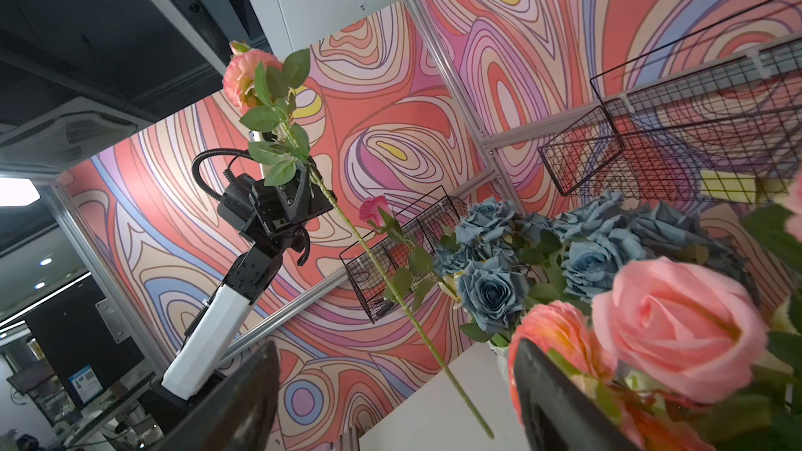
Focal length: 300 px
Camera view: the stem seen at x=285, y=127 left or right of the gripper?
Left

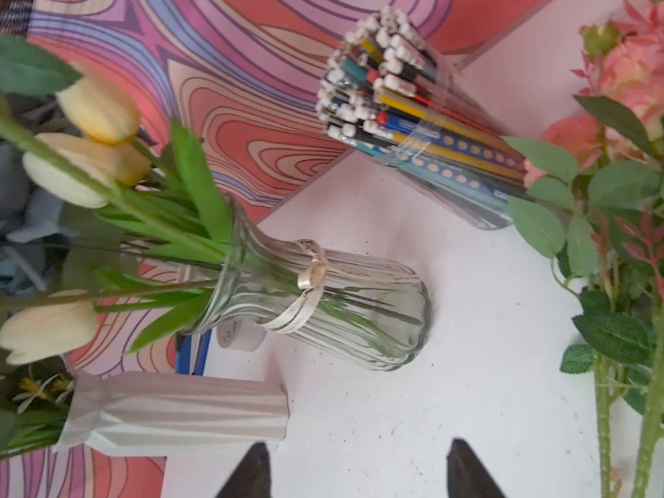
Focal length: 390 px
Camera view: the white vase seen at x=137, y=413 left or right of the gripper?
Left

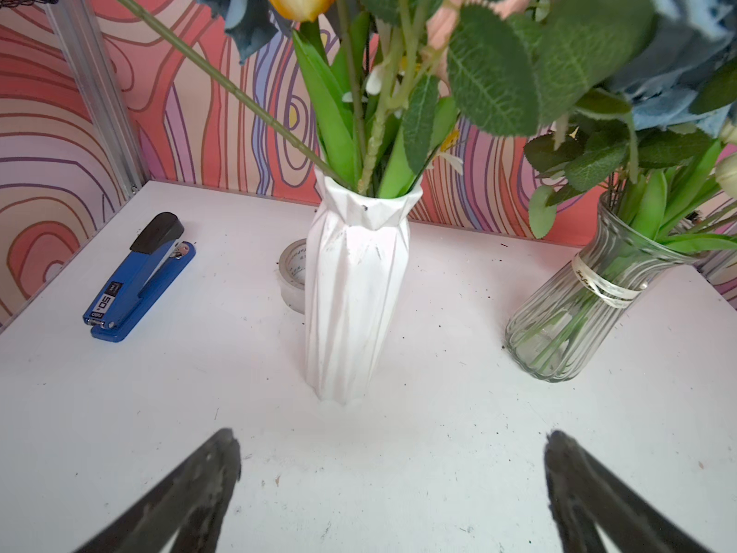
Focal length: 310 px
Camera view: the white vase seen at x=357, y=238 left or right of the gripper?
Left

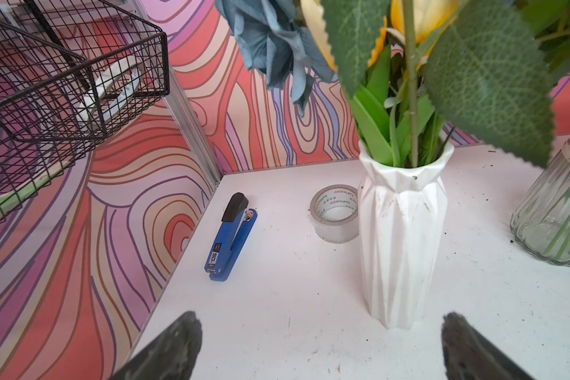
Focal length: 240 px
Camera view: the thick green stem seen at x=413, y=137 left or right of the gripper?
Right

